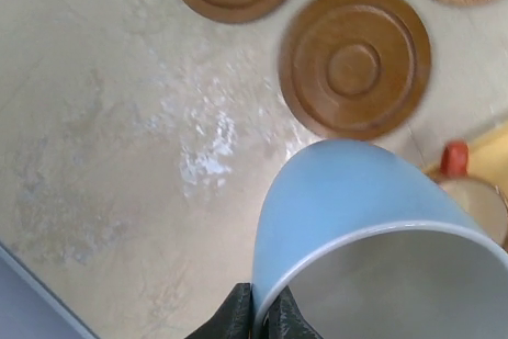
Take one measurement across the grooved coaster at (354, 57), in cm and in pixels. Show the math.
True size ≈ 10.9 cm
Opposite edges: (279, 63), (430, 63)
Apparent size = 430 - 279 = 151 px
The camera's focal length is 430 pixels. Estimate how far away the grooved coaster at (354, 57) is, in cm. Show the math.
Distance from the camera = focal length × true size / apparent size = 430 × 10.9 / 151 = 31.0 cm
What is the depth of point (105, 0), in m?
0.337
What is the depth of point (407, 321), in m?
0.171
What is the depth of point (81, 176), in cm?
38.8
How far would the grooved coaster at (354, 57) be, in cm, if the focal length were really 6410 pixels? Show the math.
Distance from the camera = focal length × true size / apparent size = 6410 × 10.9 / 151 = 462.7 cm
